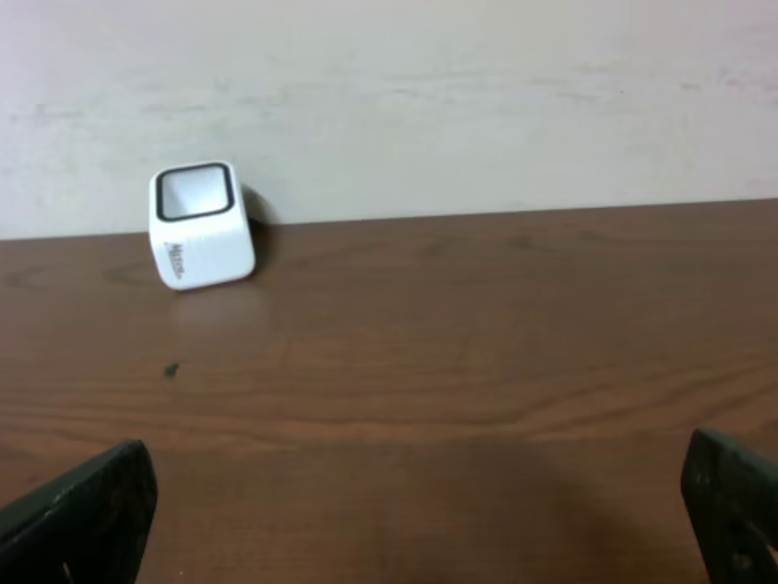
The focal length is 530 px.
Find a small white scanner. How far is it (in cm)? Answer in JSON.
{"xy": [203, 249], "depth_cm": 47.7}
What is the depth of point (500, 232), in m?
0.568
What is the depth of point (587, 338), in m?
0.403
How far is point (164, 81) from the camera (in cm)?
53.7
